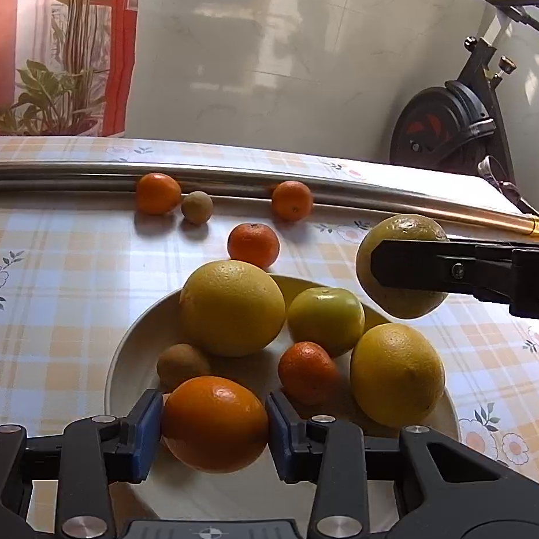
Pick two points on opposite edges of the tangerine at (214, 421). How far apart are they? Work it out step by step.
True span: about 3.1 cm
Edge pixels: (212, 472), (217, 376)
Apparent span = sqrt((217 - 212)^2 + (472 - 376)^2) = 96 px
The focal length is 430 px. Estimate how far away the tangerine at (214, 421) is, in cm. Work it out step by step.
Depth = focal length * true span / apparent span = 430 * 3.1 / 96 = 13.9 cm
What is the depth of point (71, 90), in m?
0.955
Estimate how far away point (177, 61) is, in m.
1.249
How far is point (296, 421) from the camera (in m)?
0.116
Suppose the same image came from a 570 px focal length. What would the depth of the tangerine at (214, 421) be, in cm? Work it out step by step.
Depth = focal length * true span / apparent span = 570 * 3.1 / 96 = 18.4 cm
